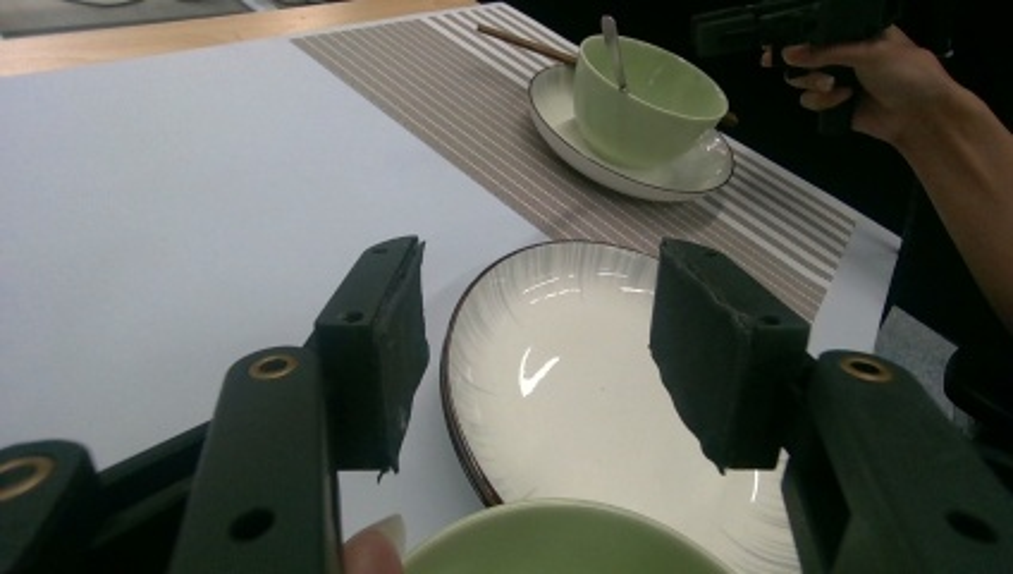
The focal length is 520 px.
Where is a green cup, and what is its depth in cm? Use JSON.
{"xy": [641, 125], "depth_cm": 36.9}
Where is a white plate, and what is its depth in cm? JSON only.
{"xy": [567, 429], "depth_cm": 23.7}
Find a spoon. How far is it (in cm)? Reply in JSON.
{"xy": [619, 80], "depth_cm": 36.2}
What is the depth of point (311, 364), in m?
0.075
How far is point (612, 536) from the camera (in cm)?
13.2
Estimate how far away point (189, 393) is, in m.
0.211
